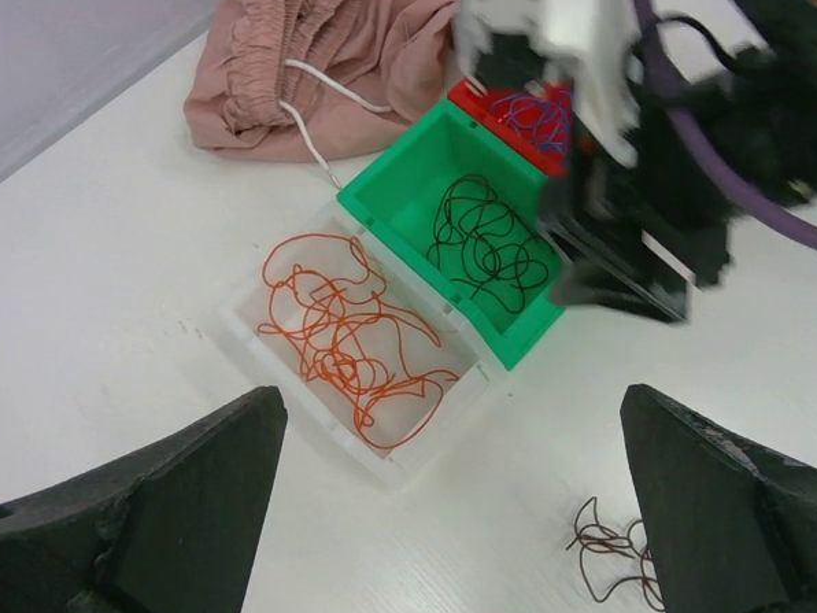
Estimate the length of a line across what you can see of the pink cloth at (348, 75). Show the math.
True span ≈ 20.7 cm
Endpoints: (196, 75), (443, 75)
Apparent span = 443 - 196 = 247 px
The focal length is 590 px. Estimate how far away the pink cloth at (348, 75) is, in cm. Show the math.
Depth = focal length × true span / apparent span = 590 × 20.7 / 247 = 49.4 cm
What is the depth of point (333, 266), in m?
0.486
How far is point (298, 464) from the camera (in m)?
0.464
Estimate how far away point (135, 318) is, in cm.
50.6
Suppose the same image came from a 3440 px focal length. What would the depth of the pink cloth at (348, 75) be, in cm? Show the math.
Depth = focal length × true span / apparent span = 3440 × 20.7 / 247 = 288.3 cm
